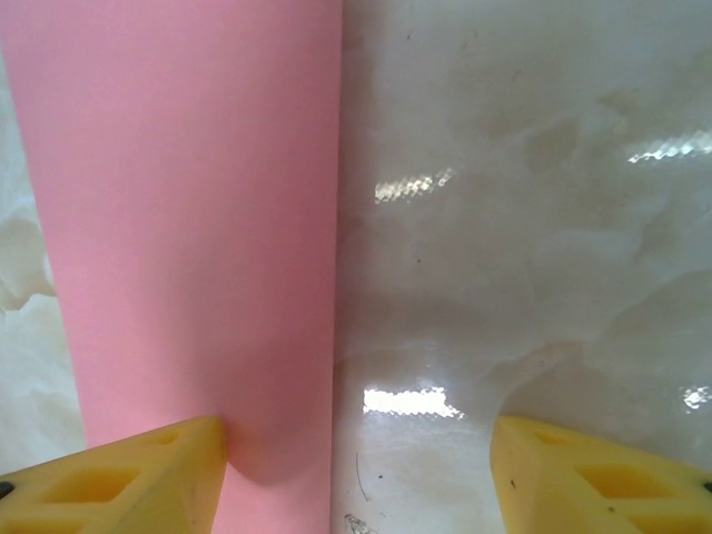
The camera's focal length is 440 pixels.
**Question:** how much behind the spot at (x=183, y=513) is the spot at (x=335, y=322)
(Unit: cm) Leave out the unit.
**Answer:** 2.7

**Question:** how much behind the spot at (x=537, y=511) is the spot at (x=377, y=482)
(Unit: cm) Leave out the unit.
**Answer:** 3.7

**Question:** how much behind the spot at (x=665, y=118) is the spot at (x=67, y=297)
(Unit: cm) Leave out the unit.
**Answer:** 5.6

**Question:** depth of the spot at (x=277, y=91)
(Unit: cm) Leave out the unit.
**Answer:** 8.9

